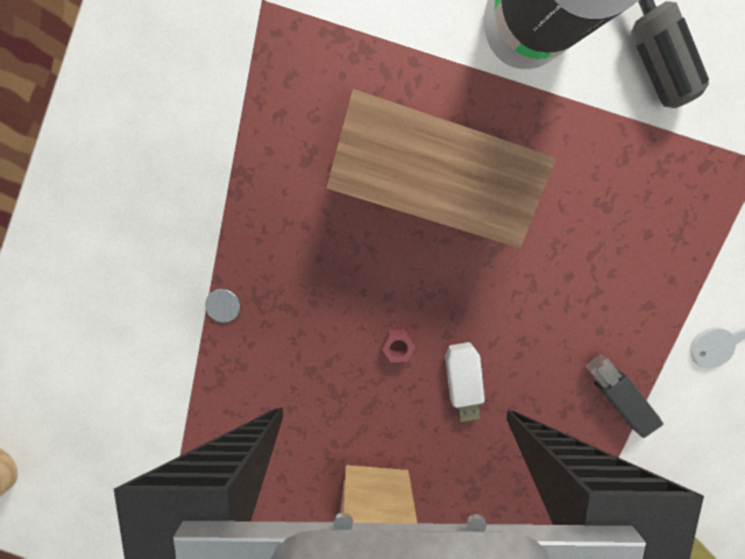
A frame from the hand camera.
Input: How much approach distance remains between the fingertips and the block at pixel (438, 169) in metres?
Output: 0.017 meters.
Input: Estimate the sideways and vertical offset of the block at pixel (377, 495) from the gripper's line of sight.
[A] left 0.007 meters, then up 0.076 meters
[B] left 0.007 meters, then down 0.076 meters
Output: [B]
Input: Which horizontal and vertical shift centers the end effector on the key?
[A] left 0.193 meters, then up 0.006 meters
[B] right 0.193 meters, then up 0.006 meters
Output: [B]
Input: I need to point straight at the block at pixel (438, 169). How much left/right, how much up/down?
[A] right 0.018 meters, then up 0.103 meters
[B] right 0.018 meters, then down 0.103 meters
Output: [A]
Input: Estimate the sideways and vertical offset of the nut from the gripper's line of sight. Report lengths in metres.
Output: Right 0.004 meters, then up 0.004 meters.
